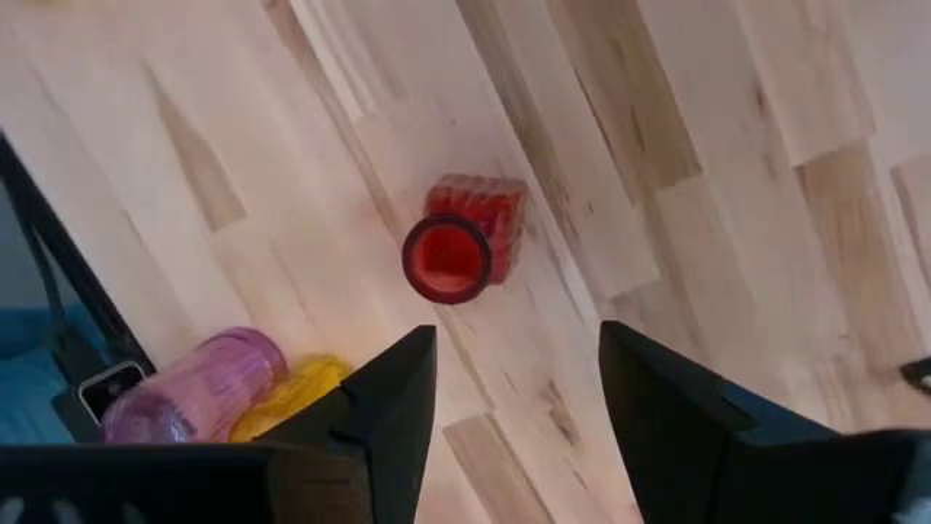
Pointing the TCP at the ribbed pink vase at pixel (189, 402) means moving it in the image down.
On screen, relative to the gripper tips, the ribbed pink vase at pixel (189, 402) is lower.
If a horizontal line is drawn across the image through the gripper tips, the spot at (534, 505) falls below it.
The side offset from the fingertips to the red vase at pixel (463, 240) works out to 0.6 in left.
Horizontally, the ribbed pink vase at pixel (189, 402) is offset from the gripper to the left.
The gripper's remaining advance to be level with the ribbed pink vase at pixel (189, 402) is 4.9 in.
